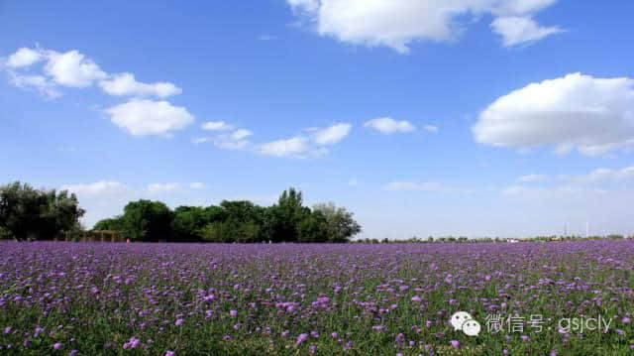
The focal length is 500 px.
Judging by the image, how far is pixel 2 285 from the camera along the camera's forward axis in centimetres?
570

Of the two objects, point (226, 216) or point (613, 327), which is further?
point (226, 216)

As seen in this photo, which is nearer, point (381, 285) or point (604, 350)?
point (604, 350)

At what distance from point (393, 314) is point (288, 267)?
3.60 m

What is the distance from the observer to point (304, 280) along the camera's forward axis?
6602 mm

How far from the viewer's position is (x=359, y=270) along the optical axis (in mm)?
7695

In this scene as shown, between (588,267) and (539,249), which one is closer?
(588,267)

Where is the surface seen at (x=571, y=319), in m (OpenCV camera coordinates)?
(2.39, 1.33, 4.70)

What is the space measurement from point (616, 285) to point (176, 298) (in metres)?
5.41

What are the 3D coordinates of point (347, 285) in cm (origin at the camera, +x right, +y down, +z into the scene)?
(37, 131, 609)

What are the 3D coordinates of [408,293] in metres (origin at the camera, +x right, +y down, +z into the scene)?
(1.04, 1.31, 5.69)

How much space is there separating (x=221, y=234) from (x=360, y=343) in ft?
96.3

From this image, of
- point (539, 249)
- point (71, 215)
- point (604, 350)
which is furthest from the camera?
point (71, 215)

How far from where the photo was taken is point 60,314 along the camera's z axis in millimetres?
4492

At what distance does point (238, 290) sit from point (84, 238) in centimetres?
2529

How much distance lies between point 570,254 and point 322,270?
607 centimetres

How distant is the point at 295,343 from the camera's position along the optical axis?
157 inches

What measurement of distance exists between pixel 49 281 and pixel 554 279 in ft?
21.4

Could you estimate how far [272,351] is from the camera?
3.85m

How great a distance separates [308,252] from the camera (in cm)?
1273

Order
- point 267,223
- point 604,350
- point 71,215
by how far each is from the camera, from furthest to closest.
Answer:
1. point 267,223
2. point 71,215
3. point 604,350

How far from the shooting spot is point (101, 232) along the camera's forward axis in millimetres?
36969

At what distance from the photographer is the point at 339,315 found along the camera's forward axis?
4742 millimetres
